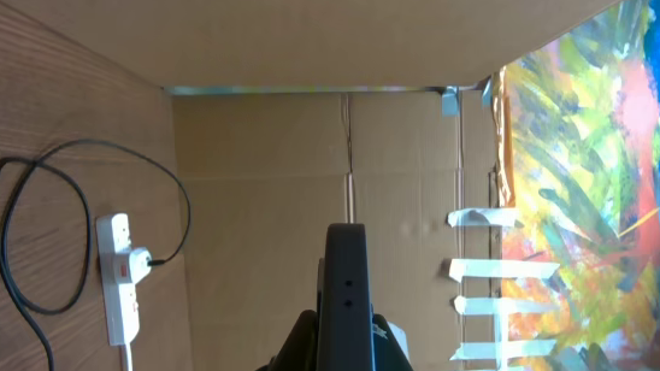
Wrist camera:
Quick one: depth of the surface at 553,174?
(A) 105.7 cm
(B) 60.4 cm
A
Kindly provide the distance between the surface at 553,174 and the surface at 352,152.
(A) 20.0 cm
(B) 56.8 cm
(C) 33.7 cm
B
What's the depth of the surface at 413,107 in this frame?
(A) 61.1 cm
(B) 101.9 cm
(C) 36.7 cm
B
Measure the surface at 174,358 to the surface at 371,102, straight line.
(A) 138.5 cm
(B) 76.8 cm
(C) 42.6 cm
B
